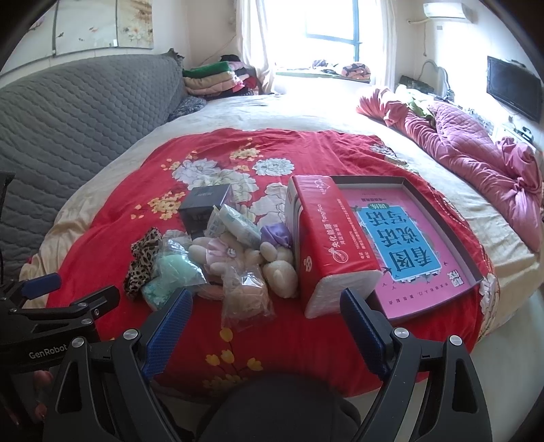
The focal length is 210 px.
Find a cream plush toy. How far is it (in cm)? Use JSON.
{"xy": [280, 273], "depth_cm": 22.4}
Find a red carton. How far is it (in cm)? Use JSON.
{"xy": [335, 257], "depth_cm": 19.5}
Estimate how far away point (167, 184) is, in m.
0.48
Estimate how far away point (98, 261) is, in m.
0.29
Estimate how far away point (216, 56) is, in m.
1.90
